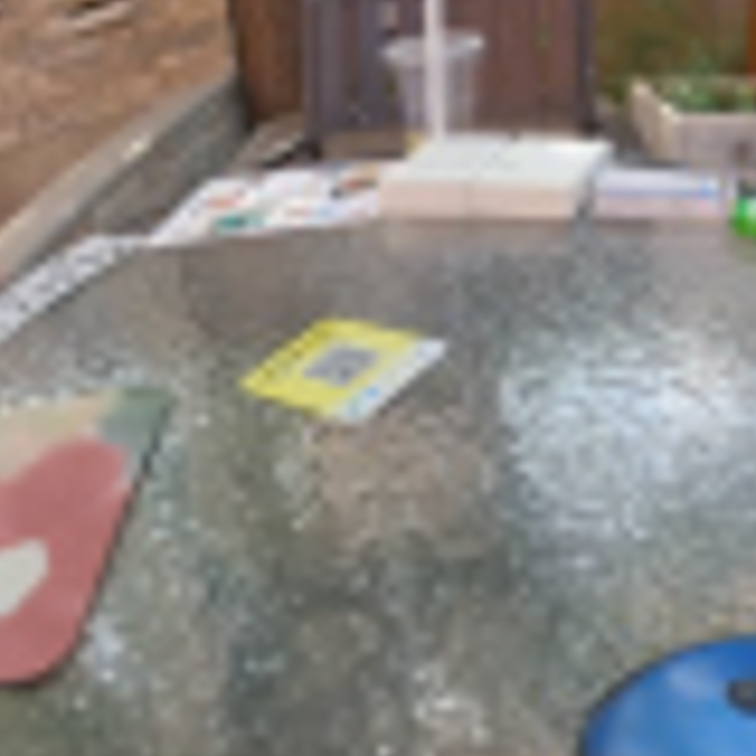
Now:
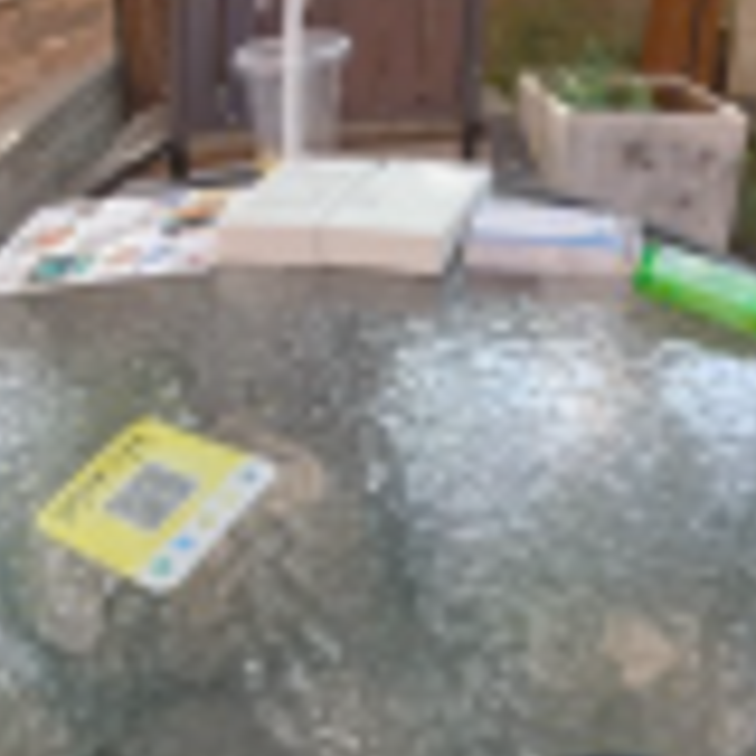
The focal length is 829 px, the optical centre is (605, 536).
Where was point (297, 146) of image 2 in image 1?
[444, 126]
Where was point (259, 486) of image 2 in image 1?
[431, 359]
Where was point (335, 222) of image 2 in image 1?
[481, 180]
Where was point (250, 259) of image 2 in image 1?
[409, 211]
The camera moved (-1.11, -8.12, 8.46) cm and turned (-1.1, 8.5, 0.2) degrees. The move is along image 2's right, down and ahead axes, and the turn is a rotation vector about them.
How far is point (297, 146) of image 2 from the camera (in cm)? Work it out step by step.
Match in image 1: (444, 126)
Lens distortion: too large to triangulate
Depth ≈ 53.1 cm
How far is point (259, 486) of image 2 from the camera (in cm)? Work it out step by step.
Match in image 1: (431, 359)
Lens distortion: too large to triangulate
Depth ≈ 32.0 cm
